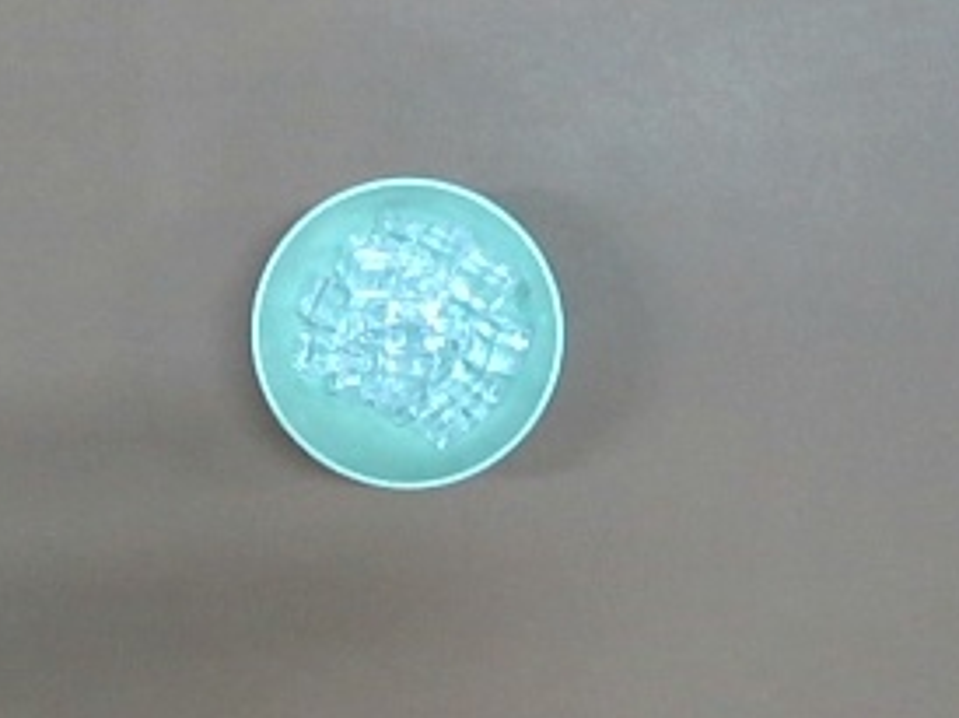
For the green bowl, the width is 0.14 m.
